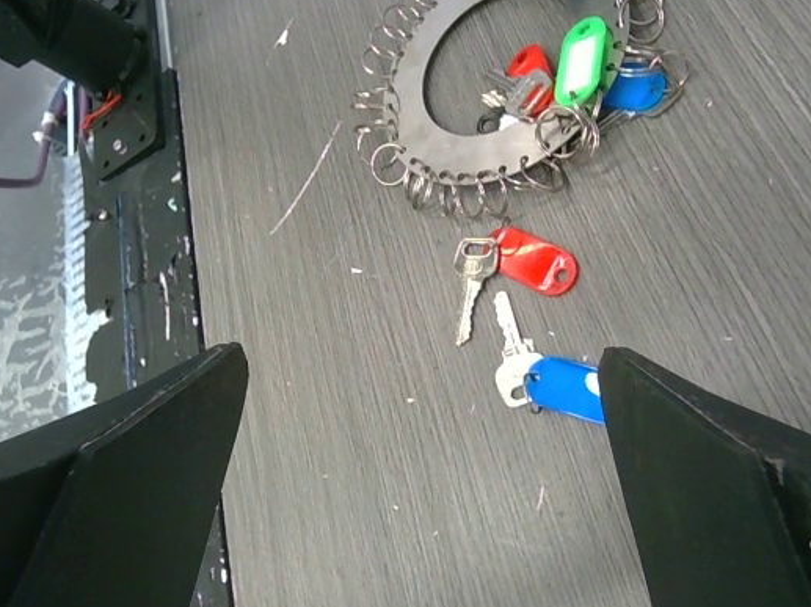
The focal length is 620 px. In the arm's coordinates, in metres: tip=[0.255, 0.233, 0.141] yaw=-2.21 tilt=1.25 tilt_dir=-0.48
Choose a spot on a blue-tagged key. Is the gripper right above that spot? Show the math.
Blue-tagged key: at (567, 385)
Going straight down, the gripper lands at: (560, 422)
Gap right in the picture ≈ 0.006 m
Gap up in the picture ≈ 0.014 m
Picture right, in the arm's axes = (cos(yaw), sin(yaw)) = (cos(-2.21), sin(-2.21)) = (-0.597, -0.803)
Picture up, in the arm's axes = (-sin(yaw), cos(yaw)) = (0.803, -0.597)
Move = gap right * picture right + gap up * picture up = 0.006 * (-0.597, -0.803) + 0.014 * (0.803, -0.597) = (0.008, -0.013) m
New position = tip + move = (0.255, 0.233) + (0.008, -0.013) = (0.263, 0.220) m
Distance to move = sqrt(0.008^2 + (-0.013)^2) = 0.015 m
Lined up (within 0.02 m)? 0.015 < 0.02, so yes
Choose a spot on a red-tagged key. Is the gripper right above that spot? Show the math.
Red-tagged key: at (537, 264)
Going straight down, the gripper lands at: (560, 422)
Gap right in the picture ≈ -0.004 m
Gap up in the picture ≈ 0.071 m
Picture right, in the arm's axes = (cos(yaw), sin(yaw)) = (cos(-2.21), sin(-2.21)) = (-0.597, -0.803)
Picture up, in the arm's axes = (-sin(yaw), cos(yaw)) = (0.803, -0.597)
Move = gap right * picture right + gap up * picture up = -0.004 * (-0.597, -0.803) + 0.071 * (0.803, -0.597) = (0.059, -0.039) m
New position = tip + move = (0.255, 0.233) + (0.059, -0.039) = (0.314, 0.194) m
Distance to move = sqrt(0.059^2 + (-0.039)^2) = 0.071 m
Lined up (within 0.02 m)? 0.071 >= 0.02, so no
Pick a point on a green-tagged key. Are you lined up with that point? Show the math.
Green-tagged key: at (582, 58)
Going straight down, the gripper lands at: (560, 422)
Gap right in the picture ≈ 0.029 m
Gap up in the picture ≈ 0.155 m
Picture right, in the arm's axes = (cos(yaw), sin(yaw)) = (cos(-2.21), sin(-2.21)) = (-0.597, -0.803)
Picture up, in the arm's axes = (-sin(yaw), cos(yaw)) = (0.803, -0.597)
Move = gap right * picture right + gap up * picture up = 0.029 * (-0.597, -0.803) + 0.155 * (0.803, -0.597) = (0.107, -0.116) m
New position = tip + move = (0.255, 0.233) + (0.107, -0.116) = (0.362, 0.117) m
Distance to move = sqrt(0.107^2 + (-0.116)^2) = 0.158 m
Lined up (within 0.02 m)? 0.158 >= 0.02, so no
